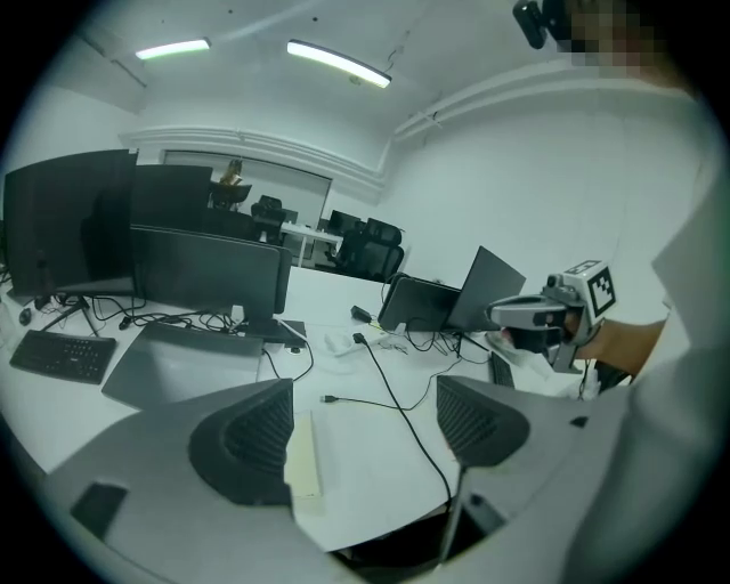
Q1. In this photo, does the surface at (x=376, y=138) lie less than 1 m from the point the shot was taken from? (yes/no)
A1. No

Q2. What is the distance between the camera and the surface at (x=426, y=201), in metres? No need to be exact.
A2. 2.1

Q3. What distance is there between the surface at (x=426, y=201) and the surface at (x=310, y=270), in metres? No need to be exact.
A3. 1.9

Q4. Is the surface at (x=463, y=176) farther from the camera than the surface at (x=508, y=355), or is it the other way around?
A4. surface at (x=463, y=176)

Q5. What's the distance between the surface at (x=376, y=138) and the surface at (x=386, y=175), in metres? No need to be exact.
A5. 0.7

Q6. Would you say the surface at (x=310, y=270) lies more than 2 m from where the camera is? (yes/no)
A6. No

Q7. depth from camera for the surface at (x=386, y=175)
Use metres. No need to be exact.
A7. 3.0

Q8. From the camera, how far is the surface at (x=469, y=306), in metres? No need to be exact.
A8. 0.7

